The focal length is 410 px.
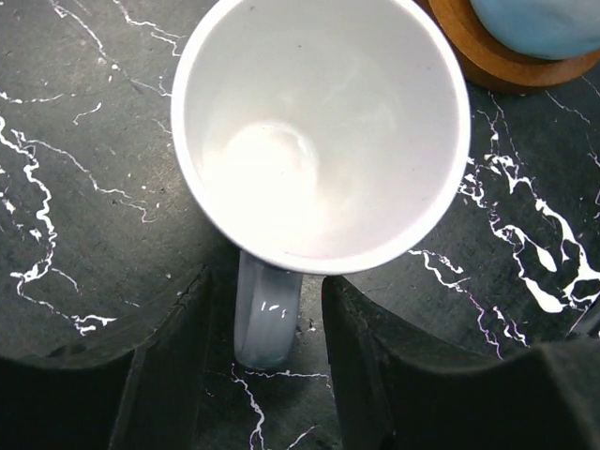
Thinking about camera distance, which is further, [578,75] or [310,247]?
[578,75]

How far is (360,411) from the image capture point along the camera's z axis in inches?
3.41

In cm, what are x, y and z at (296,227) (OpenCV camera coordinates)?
(-0.1, 0.1, 13.2)

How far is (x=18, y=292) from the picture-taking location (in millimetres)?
151

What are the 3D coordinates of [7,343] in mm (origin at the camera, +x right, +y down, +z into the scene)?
(-114, 47, 149)

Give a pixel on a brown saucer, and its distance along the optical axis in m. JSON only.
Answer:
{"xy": [519, 59], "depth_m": 0.189}

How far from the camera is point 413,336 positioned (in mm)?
88

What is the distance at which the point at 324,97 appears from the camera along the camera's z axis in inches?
4.82

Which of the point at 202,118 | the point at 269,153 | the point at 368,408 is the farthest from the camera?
the point at 269,153

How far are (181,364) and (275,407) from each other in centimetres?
9.1

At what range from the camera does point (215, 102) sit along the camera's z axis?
10.9 cm

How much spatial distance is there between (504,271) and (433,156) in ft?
0.412

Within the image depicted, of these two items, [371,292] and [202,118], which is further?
[371,292]

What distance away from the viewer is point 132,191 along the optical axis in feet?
0.530

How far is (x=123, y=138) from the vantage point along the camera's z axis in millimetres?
161

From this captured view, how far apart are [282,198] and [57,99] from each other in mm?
102

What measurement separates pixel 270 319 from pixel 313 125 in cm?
6.3

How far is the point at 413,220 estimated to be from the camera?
0.095 metres
